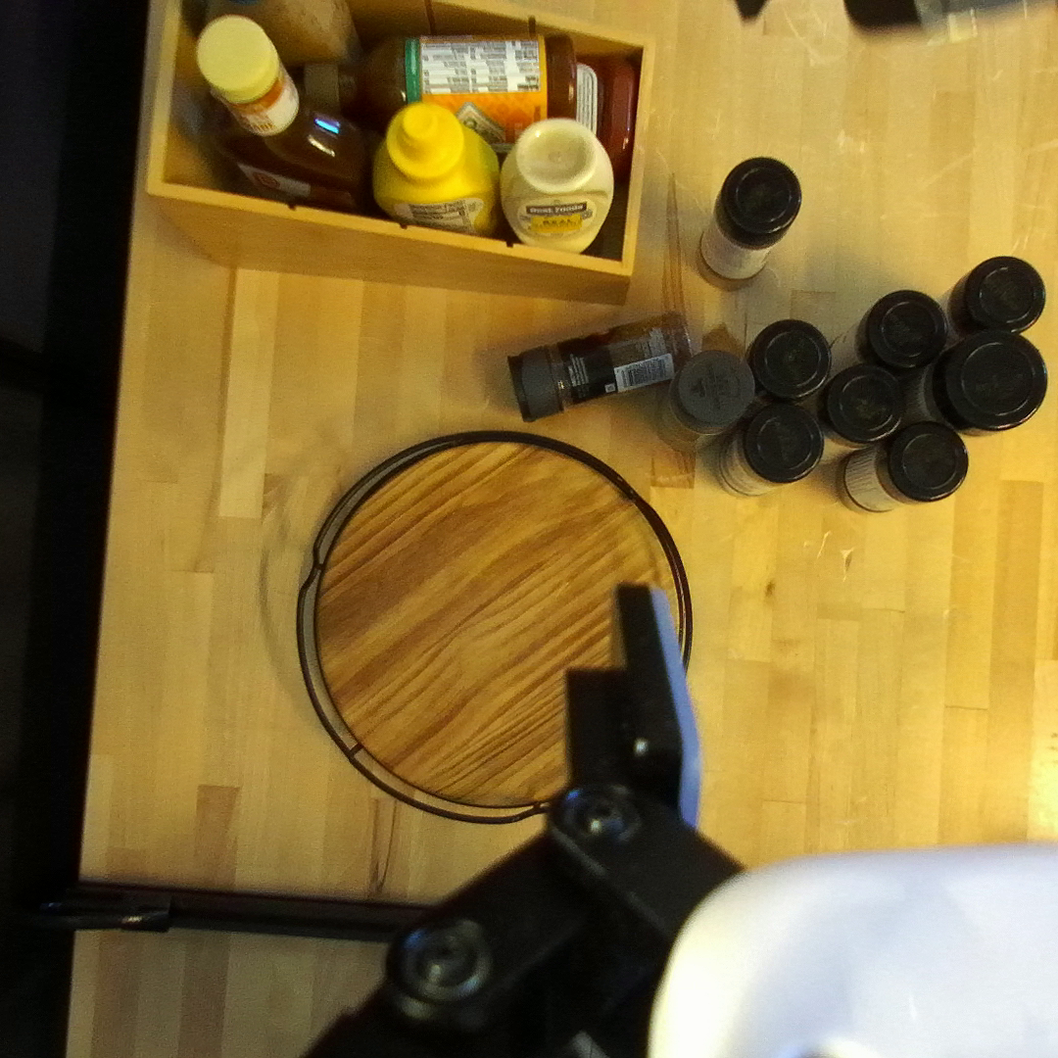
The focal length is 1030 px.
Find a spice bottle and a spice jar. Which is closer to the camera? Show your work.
Spice bottle: at (597, 365), depth: about 63.3 cm
Spice jar: at (903, 471), depth: about 56.5 cm
Compare the depths: 56.5 < 63.3
Closer: spice jar
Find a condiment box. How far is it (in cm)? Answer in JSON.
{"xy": [257, 233], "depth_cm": 60.4}
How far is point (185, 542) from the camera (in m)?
0.68
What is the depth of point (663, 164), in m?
0.68
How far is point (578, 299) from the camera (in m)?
0.67
